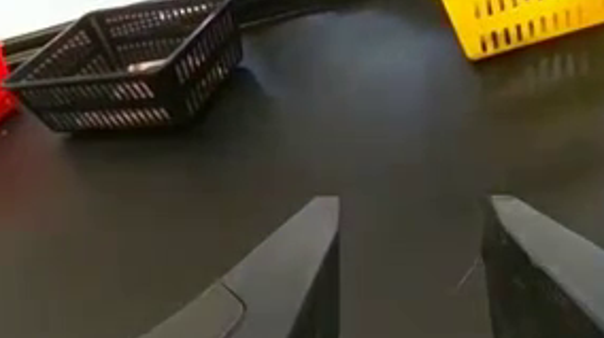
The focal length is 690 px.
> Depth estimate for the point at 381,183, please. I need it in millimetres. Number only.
350
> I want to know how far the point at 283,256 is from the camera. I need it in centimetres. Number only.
8.4
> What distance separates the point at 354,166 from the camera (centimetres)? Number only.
36.9
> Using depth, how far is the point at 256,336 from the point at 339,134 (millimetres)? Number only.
336
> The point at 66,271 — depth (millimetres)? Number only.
385
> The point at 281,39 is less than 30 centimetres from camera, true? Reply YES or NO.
NO
